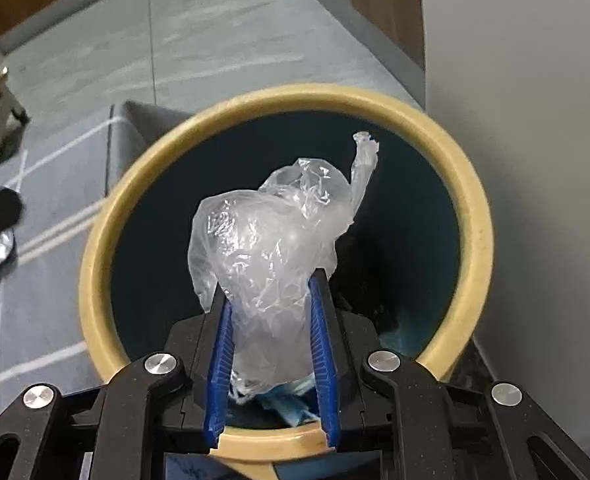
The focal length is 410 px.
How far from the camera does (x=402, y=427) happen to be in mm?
66

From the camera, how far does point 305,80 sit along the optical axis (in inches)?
29.34

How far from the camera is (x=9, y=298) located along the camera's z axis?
314mm

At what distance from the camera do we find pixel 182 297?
0.356 meters

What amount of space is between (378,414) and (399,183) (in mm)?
257

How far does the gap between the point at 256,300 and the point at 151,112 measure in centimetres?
39.8

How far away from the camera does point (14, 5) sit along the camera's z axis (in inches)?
49.24

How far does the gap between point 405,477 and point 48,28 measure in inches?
78.40

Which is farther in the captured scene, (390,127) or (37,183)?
(37,183)

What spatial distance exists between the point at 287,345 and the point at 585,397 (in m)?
0.248

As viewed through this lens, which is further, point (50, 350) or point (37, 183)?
point (37, 183)

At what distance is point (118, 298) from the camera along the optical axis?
0.887 ft

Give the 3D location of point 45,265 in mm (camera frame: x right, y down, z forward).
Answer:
(-227, 30, 324)

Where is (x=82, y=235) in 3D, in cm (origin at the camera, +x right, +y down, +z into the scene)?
(-19.0, 0.0, 33.0)

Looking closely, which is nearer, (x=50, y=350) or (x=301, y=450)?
(x=301, y=450)

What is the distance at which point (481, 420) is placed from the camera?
73 millimetres

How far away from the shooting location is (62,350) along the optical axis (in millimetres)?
271

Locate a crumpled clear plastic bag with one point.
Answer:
(267,239)
